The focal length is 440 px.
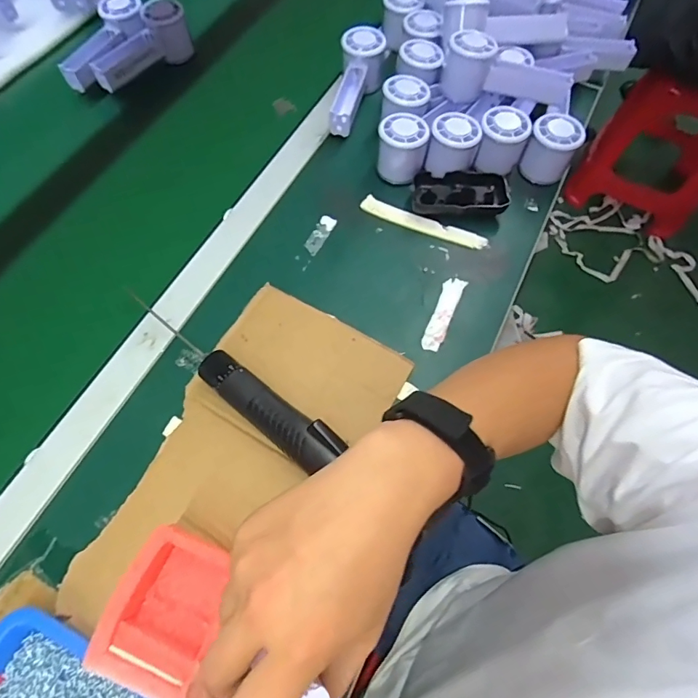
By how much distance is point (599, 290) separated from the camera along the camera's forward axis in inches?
54.88

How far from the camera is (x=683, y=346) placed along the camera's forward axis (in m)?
1.369

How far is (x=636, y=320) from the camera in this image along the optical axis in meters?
1.368

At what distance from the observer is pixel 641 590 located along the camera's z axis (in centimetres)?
23.8

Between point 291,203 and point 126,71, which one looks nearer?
point 291,203

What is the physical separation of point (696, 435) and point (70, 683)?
0.457m

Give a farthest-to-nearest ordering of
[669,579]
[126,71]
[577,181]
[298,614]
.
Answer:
[577,181] > [126,71] > [669,579] > [298,614]

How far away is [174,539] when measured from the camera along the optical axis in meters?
0.327

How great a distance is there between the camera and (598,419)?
289mm

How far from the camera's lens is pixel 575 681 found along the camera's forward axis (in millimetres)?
235

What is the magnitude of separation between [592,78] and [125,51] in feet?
2.054

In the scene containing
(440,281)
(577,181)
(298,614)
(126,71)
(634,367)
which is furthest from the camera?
(577,181)

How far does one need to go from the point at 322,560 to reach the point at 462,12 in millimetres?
618

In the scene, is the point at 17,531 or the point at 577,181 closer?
the point at 17,531

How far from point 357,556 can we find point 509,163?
1.642 ft

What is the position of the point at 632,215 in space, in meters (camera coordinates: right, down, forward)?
(0.913, -0.430, 1.427)

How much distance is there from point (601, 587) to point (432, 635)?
0.873 ft

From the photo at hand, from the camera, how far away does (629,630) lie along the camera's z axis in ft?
0.747

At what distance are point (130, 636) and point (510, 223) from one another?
0.530 metres

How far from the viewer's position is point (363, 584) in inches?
8.42

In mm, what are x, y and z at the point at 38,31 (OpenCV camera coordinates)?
(-446, -456, 636)

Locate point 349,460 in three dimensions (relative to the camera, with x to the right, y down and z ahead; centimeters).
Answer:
(0.0, 6.3, 24.9)

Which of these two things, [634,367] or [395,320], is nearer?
[634,367]
